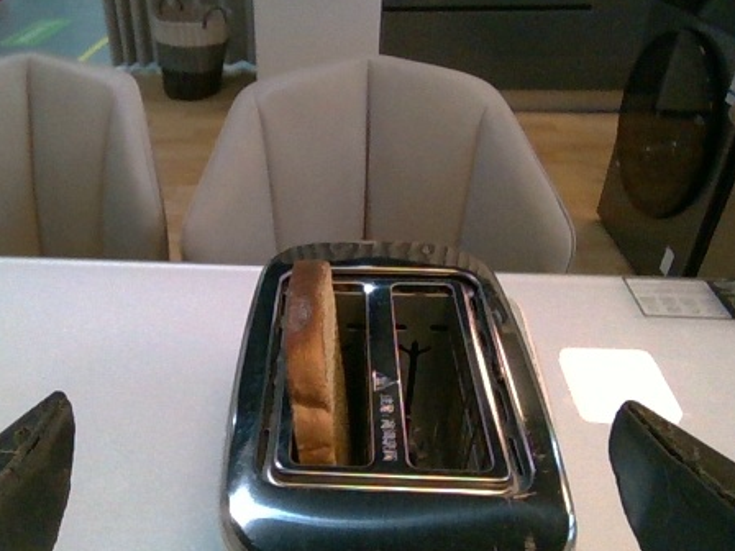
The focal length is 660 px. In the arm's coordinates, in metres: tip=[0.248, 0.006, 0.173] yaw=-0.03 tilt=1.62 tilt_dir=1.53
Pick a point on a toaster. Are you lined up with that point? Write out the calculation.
Toaster: pixel (394, 530)
Spot straight below the gripper: below the image
Gap right in the image ≈ 0.030 m
Gap up in the image ≈ 0.105 m
Image right, in the arm's axes = (cos(yaw), sin(yaw)) = (cos(-0.03), sin(-0.03)) = (1.000, -0.030)
Image up, in the arm's axes = (-sin(yaw), cos(yaw)) = (0.030, 1.000)
Move = gap right × image right + gap up × image up = 0.030 × (1.000, -0.030) + 0.105 × (0.030, 1.000) = (0.033, 0.104) m
Goal = tip + move = (0.248, 0.006) + (0.033, 0.104) = (0.281, 0.110) m
Distance to move = √(0.033² + 0.104²) = 0.109 m
Lined up (within 0.02 m)? 0.109 ≥ 0.02, so no
